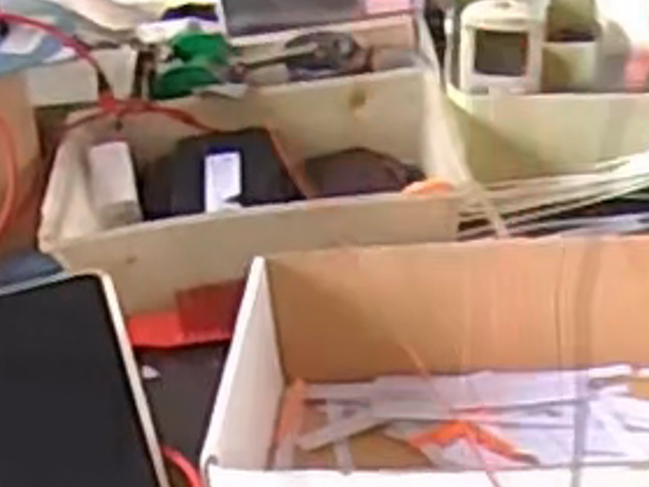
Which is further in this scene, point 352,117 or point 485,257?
point 352,117

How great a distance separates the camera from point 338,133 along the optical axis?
938 millimetres

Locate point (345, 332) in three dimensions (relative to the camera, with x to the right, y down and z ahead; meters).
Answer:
(0.011, 0.047, 0.736)

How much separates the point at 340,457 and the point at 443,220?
168 millimetres

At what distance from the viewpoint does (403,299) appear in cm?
73.4

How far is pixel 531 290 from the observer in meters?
0.726

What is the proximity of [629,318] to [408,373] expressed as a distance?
0.397ft

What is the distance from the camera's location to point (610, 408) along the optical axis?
69.7 centimetres

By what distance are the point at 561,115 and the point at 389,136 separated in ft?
0.416

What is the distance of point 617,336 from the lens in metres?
0.724

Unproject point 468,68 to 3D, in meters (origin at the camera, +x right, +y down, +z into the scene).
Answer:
(0.091, -0.110, 0.866)

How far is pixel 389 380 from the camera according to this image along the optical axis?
0.740 m

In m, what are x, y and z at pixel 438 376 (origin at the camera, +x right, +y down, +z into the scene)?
(0.061, 0.071, 0.738)

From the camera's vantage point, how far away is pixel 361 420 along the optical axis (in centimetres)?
71.5

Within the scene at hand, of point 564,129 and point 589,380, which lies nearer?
point 589,380

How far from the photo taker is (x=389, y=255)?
2.402 feet

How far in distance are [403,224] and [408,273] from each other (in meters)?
0.069

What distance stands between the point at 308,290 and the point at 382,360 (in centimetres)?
5.6

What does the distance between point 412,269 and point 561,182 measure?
194 mm

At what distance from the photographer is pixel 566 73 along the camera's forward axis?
905 mm
